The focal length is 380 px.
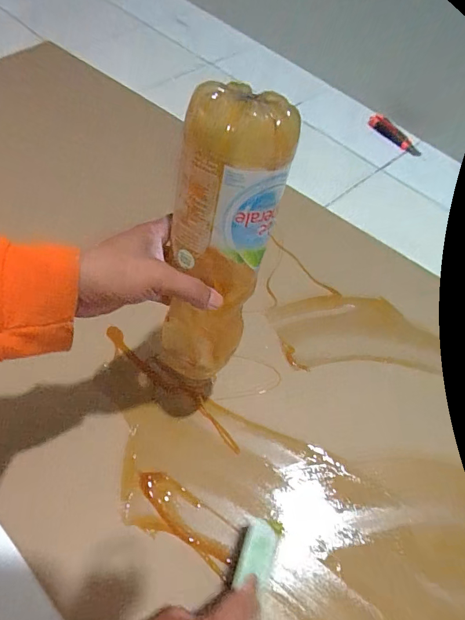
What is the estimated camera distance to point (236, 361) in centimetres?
58.9

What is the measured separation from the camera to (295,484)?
0.503 m

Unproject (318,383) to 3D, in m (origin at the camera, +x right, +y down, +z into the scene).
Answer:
(0.131, 0.111, 0.576)

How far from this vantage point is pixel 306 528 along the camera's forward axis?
18.94 inches

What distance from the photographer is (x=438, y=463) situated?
0.509 meters

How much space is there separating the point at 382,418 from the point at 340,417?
62mm

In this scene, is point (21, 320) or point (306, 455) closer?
point (21, 320)

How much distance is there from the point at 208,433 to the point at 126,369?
16.2 centimetres

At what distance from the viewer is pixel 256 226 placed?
0.298 metres

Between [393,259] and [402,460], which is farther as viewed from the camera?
[393,259]

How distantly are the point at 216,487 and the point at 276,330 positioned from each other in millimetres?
253

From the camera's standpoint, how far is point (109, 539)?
1.525 feet

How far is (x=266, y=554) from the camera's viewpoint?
0.453 meters

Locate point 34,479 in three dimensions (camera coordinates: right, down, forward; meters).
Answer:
(-0.258, 0.221, 0.496)

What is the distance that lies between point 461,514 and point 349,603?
175mm

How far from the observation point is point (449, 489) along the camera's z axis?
1.607 ft

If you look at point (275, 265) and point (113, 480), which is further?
point (275, 265)

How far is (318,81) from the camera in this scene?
98.9 cm

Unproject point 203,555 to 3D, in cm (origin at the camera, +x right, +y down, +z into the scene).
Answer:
(-3.5, 30.0, 46.3)

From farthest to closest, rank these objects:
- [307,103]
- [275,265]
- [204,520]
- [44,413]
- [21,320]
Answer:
[307,103] → [275,265] → [44,413] → [204,520] → [21,320]

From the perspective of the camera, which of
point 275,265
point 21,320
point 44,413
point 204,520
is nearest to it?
point 21,320

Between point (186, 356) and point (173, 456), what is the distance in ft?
0.609

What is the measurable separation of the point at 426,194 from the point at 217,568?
833 millimetres
